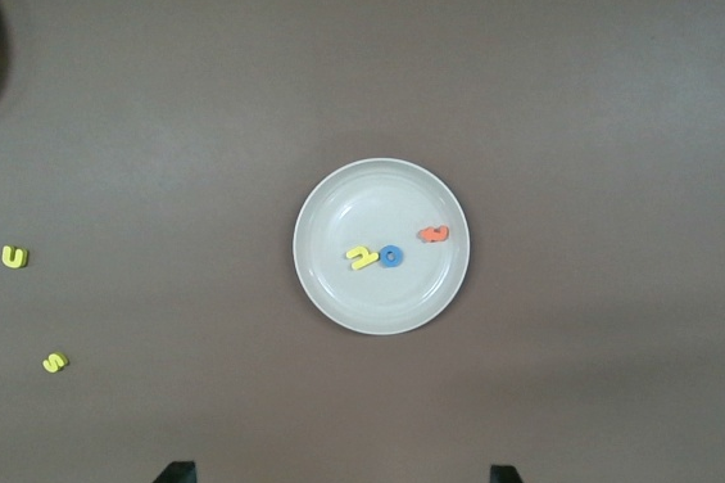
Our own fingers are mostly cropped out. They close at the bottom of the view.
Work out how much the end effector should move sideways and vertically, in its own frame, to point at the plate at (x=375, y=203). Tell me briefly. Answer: You'd move 0.01 metres to the right and 0.12 metres up.
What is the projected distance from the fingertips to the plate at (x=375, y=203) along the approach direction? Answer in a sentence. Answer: Along the tool axis, the plate at (x=375, y=203) sits beyond the tool tip by 0.42 metres.
